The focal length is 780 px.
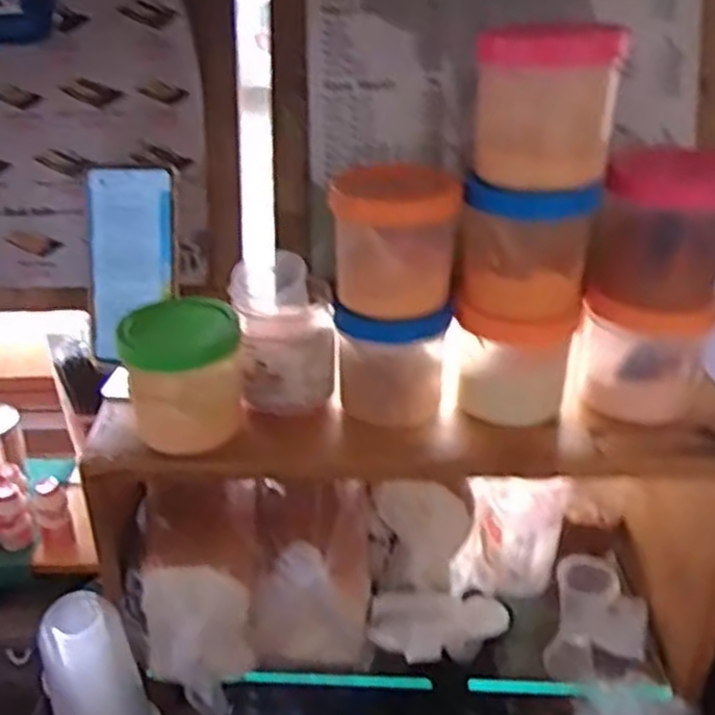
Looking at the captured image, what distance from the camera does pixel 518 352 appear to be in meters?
0.591

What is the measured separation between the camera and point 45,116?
24.44 inches

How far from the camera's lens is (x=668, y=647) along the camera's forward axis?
70.9cm

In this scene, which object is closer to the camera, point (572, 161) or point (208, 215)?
point (572, 161)

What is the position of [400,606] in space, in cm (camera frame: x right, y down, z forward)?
(3.6, 22.0, 69.9)

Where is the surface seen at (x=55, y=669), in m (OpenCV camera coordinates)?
(-0.227, 0.235, 0.566)

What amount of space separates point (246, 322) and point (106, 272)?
0.392 feet

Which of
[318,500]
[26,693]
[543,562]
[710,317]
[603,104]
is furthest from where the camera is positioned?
[26,693]

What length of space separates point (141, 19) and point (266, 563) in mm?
452

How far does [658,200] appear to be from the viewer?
1.814 feet

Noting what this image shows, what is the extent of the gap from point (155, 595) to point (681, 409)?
1.425 feet

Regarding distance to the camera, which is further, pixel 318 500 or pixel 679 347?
pixel 318 500

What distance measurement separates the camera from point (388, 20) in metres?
0.603

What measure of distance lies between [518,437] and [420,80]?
11.20 inches

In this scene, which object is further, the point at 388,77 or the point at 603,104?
the point at 388,77

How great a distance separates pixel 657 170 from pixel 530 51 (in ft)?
0.442

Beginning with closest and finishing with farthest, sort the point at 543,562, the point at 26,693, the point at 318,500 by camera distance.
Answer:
the point at 318,500, the point at 543,562, the point at 26,693

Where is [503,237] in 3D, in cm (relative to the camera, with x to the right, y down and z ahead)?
(9.8, -8.2, 55.2)

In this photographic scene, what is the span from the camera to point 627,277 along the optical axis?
0.581 meters

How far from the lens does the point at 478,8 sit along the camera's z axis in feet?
2.033

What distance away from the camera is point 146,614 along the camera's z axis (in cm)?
62.7

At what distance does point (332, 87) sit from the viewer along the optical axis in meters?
0.611

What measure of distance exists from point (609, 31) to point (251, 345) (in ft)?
1.020
